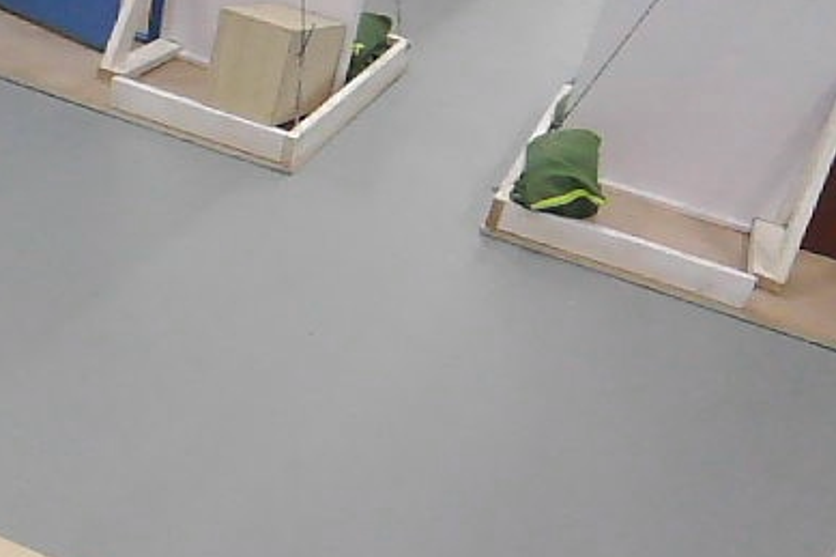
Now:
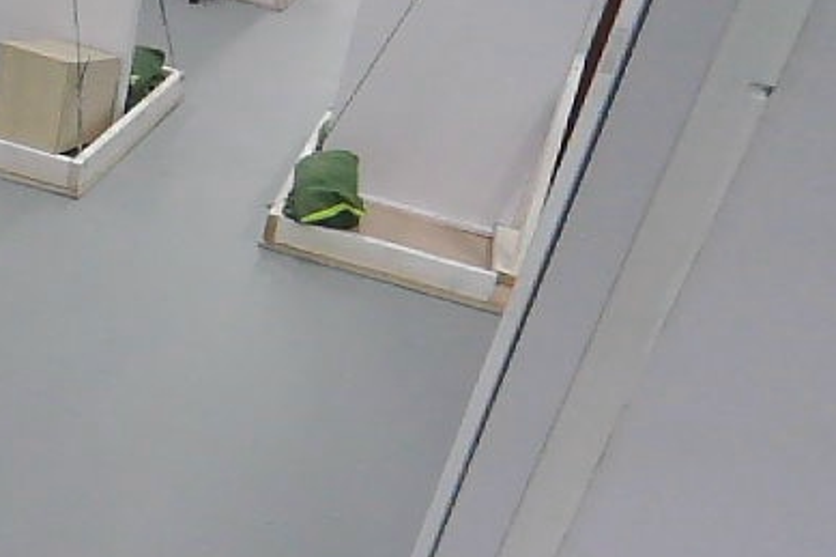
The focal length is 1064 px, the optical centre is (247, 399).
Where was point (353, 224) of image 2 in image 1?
[590, 213]
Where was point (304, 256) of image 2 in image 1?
[531, 247]
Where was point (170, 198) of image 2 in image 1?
[388, 177]
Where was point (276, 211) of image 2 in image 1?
[502, 195]
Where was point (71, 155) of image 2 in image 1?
[287, 128]
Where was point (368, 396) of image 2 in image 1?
[597, 411]
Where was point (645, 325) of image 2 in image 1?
out of view
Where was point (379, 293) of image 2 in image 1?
[614, 292]
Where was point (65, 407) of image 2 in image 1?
[264, 401]
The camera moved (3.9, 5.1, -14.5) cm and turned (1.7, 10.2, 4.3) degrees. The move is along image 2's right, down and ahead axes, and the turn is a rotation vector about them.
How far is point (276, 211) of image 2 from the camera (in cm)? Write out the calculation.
Same point in image 1: (502, 195)
Lens distortion: small
Without the rotation = (502, 195) rotated by (-1.7, -10.2, -4.3) degrees = (293, 221)
Disparity in x = 293 − 276 = 17 px
Pixels from centre = 293 − 247 = 46 px
Depth = (focal length × move right − pixels from centre × move ahead) / disparity = (1064 × 3.9 − 46 × (-14.5)) / 17 = (4149.6 − (-667)) / 17 = 4816.6 / 17 = 283.3 cm
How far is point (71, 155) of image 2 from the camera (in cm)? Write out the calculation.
Same point in image 1: (287, 128)
Lens distortion: small
Without the rotation = (287, 128) rotated by (-1.7, -10.2, -4.3) degrees = (78, 164)
Disparity in y = 164 − 155 = 9 px, too small to triangulate
Estimated depth ≈ 293.0 cm
